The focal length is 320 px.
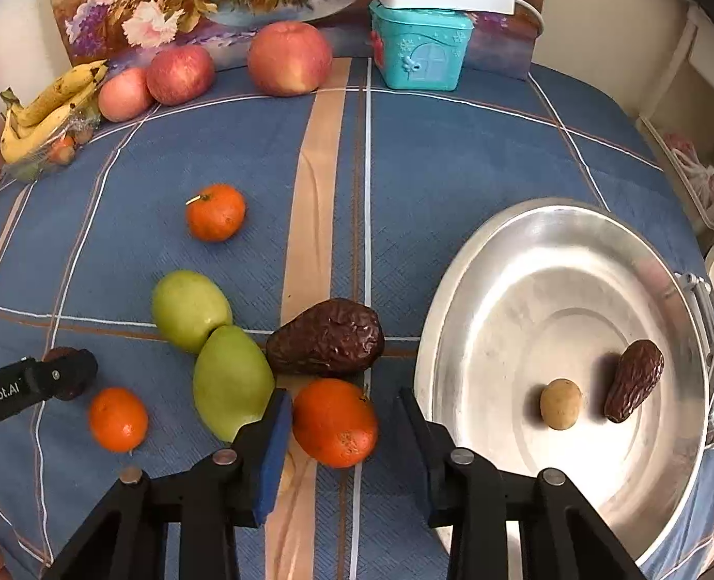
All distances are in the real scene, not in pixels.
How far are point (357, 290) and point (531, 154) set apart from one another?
192mm

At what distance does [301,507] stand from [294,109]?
0.284 meters

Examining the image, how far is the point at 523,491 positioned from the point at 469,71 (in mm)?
385

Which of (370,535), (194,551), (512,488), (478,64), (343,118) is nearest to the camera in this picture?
(194,551)

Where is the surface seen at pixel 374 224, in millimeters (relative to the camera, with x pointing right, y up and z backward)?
(10, 39, -187)

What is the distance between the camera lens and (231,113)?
0.242 metres

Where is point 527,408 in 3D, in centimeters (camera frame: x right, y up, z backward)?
(9.4, -6.2, -14.6)

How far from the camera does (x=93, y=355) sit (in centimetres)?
14.8

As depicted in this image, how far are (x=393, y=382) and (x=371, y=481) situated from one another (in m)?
0.051

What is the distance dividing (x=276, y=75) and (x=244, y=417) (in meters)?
0.261

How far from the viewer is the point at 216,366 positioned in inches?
4.97

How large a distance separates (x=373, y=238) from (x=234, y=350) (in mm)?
100

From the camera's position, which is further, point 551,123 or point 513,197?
point 551,123

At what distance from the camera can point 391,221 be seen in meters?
0.187

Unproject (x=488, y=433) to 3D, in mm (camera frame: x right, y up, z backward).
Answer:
(68, -71, -141)

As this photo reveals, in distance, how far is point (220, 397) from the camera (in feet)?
0.400

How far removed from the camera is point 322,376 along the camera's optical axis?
14.1cm

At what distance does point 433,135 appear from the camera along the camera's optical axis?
8.66 inches

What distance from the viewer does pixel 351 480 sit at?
0.440ft

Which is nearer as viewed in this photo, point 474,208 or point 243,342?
point 243,342

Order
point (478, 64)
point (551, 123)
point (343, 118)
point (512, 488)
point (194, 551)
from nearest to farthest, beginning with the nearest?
point (194, 551)
point (512, 488)
point (343, 118)
point (551, 123)
point (478, 64)

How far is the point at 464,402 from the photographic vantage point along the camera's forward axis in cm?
14.6

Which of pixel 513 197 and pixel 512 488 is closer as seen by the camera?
pixel 512 488
